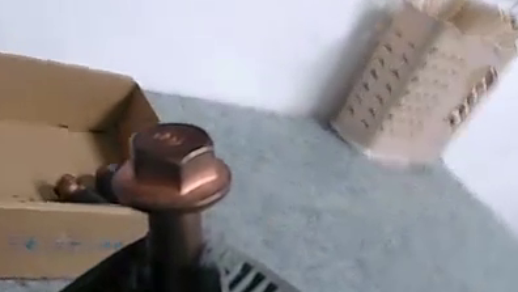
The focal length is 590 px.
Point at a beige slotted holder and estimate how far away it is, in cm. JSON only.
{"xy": [445, 49], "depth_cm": 61.8}
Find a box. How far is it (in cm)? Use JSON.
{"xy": [3, 123], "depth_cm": 41.6}
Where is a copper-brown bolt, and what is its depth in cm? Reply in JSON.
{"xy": [174, 177], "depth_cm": 11.1}
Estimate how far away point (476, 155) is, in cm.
89.6
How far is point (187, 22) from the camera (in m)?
0.54
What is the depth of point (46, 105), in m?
0.42
